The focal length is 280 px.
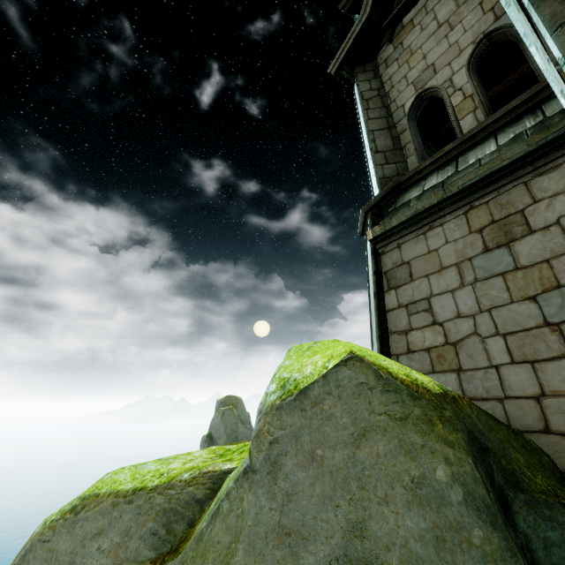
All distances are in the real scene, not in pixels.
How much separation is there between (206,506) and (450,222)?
458 centimetres

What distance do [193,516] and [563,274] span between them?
14.0 ft

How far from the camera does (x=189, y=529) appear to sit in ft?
6.96

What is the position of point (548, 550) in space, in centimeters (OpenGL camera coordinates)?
(165, -166, -175)

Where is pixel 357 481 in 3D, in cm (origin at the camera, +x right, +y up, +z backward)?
(46, -124, -175)

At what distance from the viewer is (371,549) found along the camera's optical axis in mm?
1590

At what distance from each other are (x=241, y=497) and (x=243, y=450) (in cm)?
104

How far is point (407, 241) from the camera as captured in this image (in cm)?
479

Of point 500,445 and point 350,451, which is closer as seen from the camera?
point 350,451

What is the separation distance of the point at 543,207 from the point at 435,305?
1.70m

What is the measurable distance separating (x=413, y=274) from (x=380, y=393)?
3046 millimetres

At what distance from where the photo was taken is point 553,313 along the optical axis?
3072mm

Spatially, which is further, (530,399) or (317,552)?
(530,399)

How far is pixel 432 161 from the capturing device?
513 cm

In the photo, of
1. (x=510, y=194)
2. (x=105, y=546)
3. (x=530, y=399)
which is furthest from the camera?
(x=510, y=194)

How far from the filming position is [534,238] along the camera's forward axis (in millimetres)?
3355

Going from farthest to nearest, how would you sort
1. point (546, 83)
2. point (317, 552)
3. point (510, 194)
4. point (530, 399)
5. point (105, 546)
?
point (546, 83) > point (510, 194) > point (530, 399) > point (105, 546) > point (317, 552)

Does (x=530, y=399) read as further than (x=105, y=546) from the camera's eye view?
Yes

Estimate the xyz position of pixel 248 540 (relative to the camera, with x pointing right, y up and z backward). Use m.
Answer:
(-0.21, -1.57, -1.72)

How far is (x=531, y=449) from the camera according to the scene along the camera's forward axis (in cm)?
251

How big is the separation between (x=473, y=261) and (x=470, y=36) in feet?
15.3

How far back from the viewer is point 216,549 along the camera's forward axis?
5.82ft

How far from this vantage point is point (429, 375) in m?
3.97
